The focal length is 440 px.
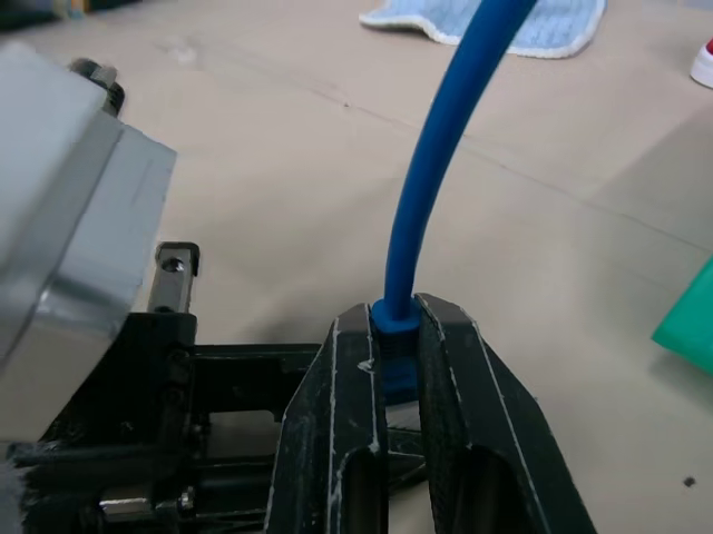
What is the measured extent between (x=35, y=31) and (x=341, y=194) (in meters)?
0.454

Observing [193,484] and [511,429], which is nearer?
[511,429]

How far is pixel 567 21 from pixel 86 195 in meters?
0.420

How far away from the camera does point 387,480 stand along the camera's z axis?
0.059m

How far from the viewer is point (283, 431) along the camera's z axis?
0.209ft

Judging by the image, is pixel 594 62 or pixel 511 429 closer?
pixel 511 429

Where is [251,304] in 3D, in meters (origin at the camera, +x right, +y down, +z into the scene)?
(-0.039, 0.015, 0.175)

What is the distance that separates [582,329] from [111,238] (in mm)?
153

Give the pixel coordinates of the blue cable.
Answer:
[440, 167]

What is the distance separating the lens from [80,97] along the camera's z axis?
0.073 metres

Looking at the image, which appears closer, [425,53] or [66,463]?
[66,463]

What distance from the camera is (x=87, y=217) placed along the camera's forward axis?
0.214 feet

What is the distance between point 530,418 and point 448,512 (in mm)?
18

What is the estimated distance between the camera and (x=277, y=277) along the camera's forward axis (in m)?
0.184

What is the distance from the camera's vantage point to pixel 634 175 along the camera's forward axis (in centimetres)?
22.2

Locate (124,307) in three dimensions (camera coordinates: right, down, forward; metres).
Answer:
(-0.033, 0.006, 0.063)

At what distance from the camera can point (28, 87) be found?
0.222 feet

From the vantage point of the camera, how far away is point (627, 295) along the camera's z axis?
0.549 ft
